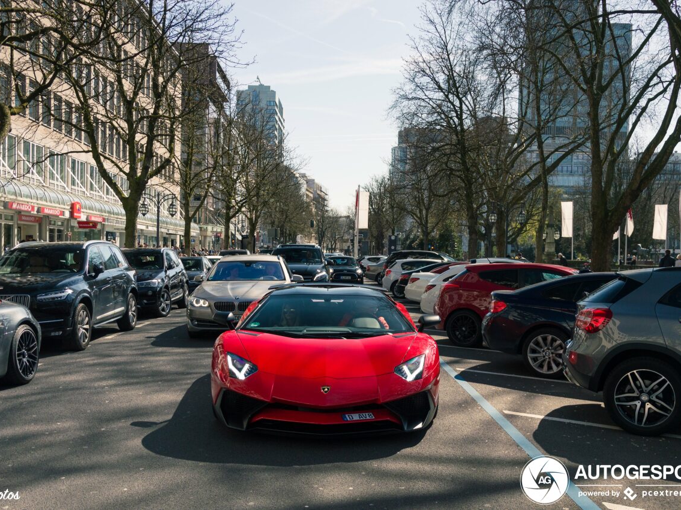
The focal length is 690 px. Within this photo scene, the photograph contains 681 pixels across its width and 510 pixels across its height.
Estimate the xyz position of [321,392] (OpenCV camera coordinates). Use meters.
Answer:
(-0.15, 1.08, 5.45)

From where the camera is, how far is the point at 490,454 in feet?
18.2

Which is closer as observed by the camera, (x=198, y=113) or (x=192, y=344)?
(x=192, y=344)

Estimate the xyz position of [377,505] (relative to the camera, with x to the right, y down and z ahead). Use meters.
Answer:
(0.23, 1.55, 4.28)

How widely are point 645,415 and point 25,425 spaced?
5.71 meters

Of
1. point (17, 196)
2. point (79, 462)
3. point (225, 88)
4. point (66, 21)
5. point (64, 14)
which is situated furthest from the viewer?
point (225, 88)

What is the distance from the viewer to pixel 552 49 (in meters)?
26.5

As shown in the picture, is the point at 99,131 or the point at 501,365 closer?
the point at 501,365

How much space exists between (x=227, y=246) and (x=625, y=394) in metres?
45.7

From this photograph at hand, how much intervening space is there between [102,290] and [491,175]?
32403mm

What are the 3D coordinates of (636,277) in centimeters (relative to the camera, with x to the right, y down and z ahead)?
(293, 22, 691)

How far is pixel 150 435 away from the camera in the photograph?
19.5ft

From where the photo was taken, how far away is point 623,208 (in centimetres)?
2037

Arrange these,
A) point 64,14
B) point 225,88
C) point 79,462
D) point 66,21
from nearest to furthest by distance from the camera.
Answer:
point 79,462 → point 66,21 → point 64,14 → point 225,88

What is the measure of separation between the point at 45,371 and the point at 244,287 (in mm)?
4376

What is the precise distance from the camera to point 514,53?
1909 centimetres

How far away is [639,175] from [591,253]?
272cm

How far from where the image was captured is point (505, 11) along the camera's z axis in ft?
59.5

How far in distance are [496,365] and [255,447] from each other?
19.5ft

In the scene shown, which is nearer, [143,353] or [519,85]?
[143,353]

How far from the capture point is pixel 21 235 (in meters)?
38.5

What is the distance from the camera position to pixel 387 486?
4.65 meters

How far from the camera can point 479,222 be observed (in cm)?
5655
